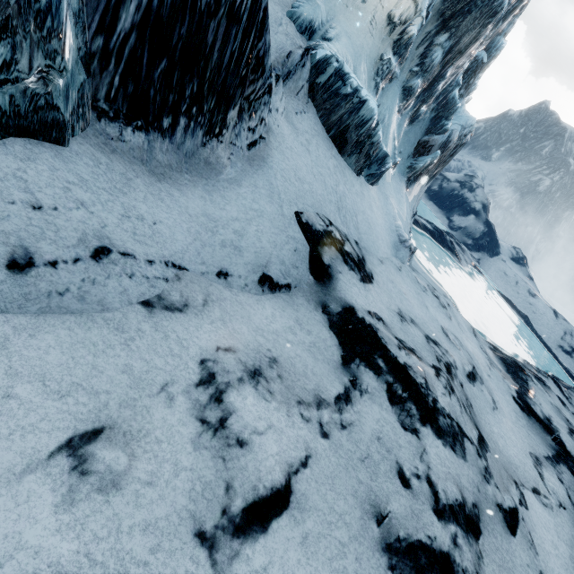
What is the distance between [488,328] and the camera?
56.1 feet

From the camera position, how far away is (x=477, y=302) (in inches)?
789

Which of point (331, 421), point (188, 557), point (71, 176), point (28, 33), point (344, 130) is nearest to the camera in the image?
point (188, 557)

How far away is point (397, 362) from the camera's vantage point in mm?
4965

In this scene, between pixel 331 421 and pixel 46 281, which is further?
pixel 331 421

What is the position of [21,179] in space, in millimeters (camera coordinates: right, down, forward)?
(-2324, -937, 2508)

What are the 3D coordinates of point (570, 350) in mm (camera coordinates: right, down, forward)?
(30800, 6861, 31141)

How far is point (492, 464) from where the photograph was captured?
5.42 metres

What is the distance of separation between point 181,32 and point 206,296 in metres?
3.06

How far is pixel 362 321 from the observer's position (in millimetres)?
5266

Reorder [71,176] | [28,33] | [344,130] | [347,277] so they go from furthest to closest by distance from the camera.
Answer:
[344,130]
[347,277]
[71,176]
[28,33]

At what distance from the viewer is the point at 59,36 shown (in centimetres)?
241

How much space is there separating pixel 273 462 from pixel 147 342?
173 cm

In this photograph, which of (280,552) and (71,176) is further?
(71,176)

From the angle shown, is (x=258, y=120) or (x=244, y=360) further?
(x=258, y=120)

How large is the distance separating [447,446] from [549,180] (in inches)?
3576

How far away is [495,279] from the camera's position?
112 ft

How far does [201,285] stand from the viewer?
3.71 m

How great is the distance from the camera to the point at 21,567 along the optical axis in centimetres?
164

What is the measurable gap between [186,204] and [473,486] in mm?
6182

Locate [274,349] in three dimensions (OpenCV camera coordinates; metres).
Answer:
(-0.16, 0.84, 3.85)

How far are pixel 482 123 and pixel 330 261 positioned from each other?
97026 millimetres

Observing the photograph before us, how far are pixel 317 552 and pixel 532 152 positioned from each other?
10079 cm
